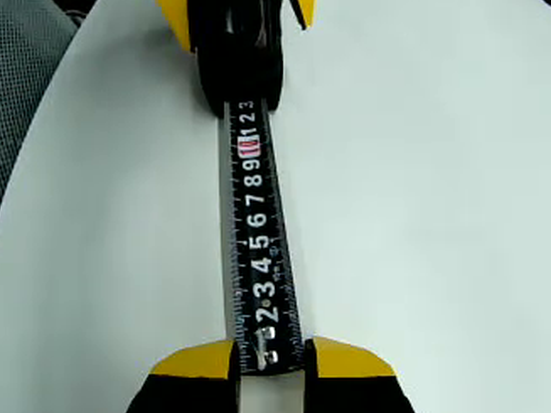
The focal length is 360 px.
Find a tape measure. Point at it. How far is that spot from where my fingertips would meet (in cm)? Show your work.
Where the fingertips would meet: pixel (283, 327), depth ≈ 12.5 cm
Tape measure: pixel (267, 334), depth ≈ 11.5 cm
Forward = object depth - fingertip depth = 11.5 - 12.5 = -1.0 cm
Right of the fingertips ≈ -0.6 cm
Down from the fingertips ≈ -0.2 cm
Distance = sqrt(forward^2 + right^2 + down^2) = sqrt((-1.0)^2 + (-0.6)^2 + (-0.2)^2) = 1.2 cm
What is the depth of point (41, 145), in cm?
19.0
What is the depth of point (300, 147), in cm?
17.9
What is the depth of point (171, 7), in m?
0.175
